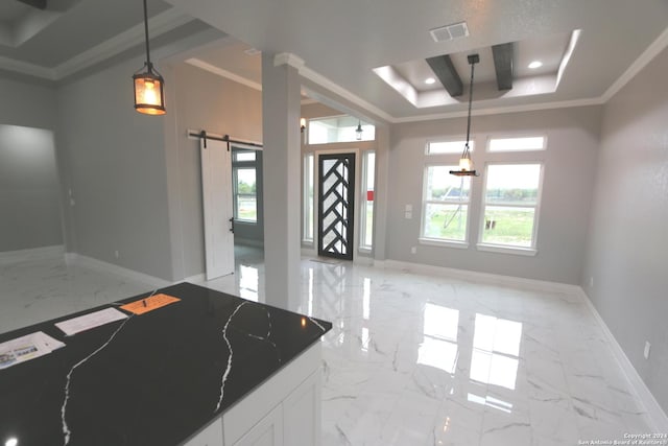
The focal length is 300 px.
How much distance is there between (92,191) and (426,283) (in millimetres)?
5950

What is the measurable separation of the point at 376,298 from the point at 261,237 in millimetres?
4063

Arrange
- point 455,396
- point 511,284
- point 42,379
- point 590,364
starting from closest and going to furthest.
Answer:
point 42,379 → point 455,396 → point 590,364 → point 511,284

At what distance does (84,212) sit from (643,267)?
7805mm

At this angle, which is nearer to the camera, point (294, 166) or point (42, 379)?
point (42, 379)

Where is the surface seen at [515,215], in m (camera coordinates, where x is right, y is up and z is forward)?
(2.95, 0.12, 4.86)

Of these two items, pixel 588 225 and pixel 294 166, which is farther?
pixel 588 225

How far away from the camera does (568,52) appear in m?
3.08

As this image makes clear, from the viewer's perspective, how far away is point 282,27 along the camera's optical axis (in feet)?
8.25

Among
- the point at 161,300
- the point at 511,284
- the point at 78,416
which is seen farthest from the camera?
the point at 511,284

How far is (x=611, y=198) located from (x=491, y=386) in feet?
9.08

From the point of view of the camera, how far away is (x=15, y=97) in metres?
5.11

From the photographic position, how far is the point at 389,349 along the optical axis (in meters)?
2.95

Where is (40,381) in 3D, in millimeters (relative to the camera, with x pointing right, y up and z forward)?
(-1006, -543, 1022)

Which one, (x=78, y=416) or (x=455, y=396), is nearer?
(x=78, y=416)

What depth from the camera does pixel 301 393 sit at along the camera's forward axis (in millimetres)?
1297

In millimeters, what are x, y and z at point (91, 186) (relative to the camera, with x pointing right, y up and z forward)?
(-4222, 636, 5195)

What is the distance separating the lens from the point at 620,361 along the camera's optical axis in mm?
2766

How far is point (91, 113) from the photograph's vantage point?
4.93m

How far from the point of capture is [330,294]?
173 inches

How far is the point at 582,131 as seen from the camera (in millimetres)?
4297

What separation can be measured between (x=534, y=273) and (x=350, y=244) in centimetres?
327

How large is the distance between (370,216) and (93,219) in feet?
16.8
